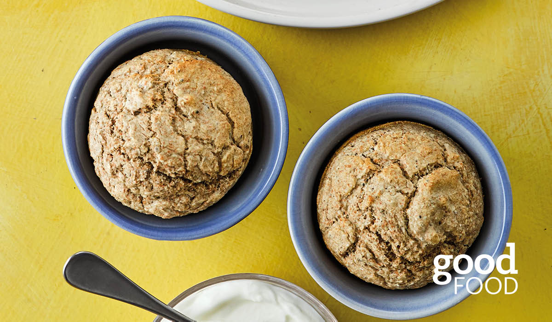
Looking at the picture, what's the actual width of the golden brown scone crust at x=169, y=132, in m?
Best guess: 0.068 m.
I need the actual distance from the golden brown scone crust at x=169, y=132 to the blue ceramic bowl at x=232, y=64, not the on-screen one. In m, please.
Straight line: 0.051 m.
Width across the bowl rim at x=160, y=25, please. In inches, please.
Around 3.8 in across.
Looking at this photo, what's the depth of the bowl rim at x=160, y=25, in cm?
Looks like 30.5 cm.
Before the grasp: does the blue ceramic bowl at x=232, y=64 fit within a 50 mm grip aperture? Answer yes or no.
no
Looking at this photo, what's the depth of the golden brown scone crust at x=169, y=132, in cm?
I'd say 28.7 cm.
